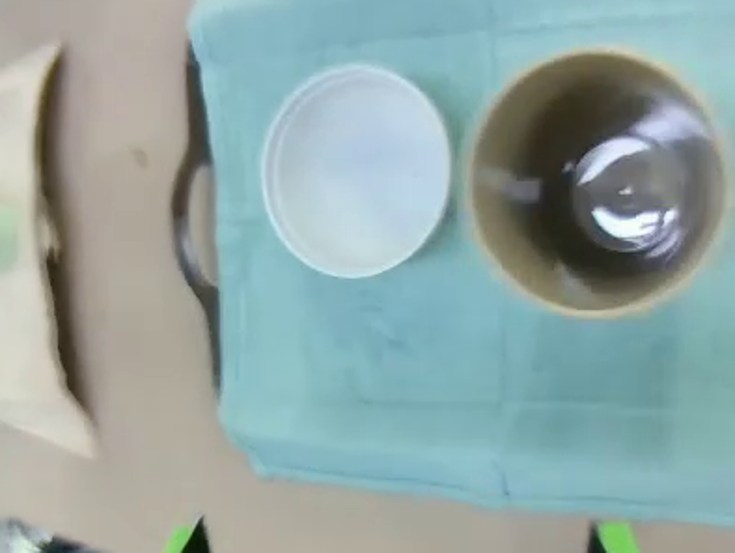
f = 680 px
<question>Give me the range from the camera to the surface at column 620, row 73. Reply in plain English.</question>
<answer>Approximately 21 cm.</answer>
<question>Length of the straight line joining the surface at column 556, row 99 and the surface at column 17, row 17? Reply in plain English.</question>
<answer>Best guess: 55 cm.</answer>
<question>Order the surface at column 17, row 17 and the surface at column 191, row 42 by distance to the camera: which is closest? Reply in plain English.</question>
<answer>It looks like the surface at column 191, row 42 is nearer.</answer>
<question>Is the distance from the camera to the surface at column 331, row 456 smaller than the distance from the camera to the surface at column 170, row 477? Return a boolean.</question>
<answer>True</answer>
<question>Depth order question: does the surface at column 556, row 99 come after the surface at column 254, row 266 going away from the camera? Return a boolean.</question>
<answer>False</answer>
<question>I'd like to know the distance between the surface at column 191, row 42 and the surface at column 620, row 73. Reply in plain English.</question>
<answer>Looks like 32 cm.</answer>
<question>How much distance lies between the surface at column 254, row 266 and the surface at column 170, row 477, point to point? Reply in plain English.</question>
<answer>Roughly 21 cm.</answer>
